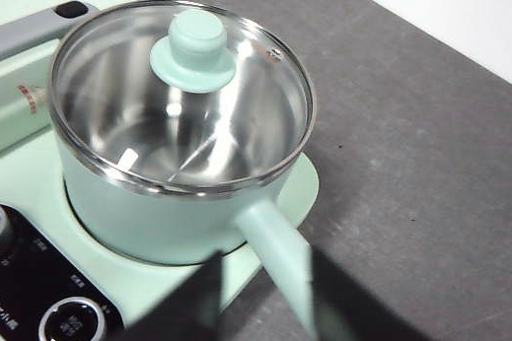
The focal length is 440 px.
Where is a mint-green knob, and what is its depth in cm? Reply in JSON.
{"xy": [192, 59], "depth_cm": 24.0}
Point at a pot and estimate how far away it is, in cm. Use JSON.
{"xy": [188, 86], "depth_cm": 24.4}
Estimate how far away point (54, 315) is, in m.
0.239
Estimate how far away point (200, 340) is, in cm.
9.4
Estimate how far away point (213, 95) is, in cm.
26.3
